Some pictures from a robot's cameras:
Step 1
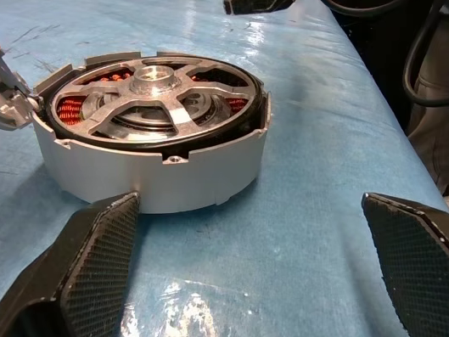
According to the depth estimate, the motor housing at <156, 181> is 10.3 centimeters from the camera.
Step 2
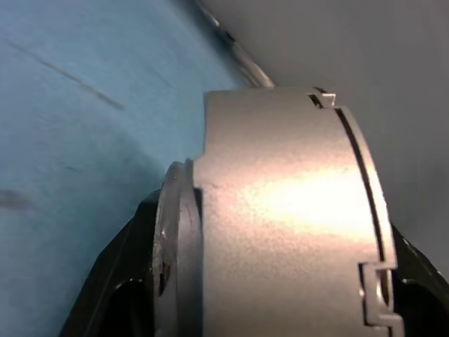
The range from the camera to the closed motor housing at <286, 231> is 6.1 centimeters.
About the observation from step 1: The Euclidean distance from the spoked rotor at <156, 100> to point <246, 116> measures 3.2 centimeters.
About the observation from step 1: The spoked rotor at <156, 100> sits 11.8 centimeters from the camera.
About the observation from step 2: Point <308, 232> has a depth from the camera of 6.0 centimeters.
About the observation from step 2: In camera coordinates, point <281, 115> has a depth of 7.3 centimeters.
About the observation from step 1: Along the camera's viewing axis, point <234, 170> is 11.3 centimeters out.
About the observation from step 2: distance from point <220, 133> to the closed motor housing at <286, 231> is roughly 2.8 centimeters
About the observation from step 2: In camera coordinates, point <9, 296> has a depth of 8.7 centimeters.
